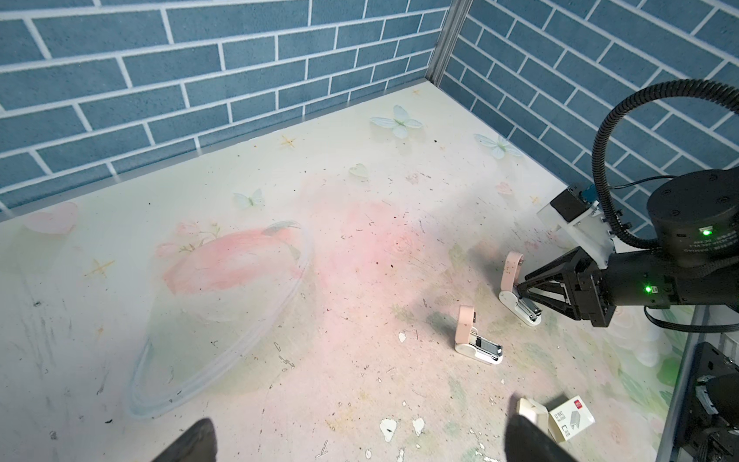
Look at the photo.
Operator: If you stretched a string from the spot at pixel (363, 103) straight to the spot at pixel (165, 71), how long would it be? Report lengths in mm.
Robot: 373 millimeters
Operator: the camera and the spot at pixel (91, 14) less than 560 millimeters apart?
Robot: yep
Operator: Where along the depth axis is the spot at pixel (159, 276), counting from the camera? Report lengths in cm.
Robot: 34.0 centimeters
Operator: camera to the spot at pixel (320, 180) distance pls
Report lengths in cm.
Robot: 49.8 centimeters
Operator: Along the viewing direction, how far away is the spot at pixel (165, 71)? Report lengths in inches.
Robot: 15.8 inches
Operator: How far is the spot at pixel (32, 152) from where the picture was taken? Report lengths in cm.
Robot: 35.1 centimeters
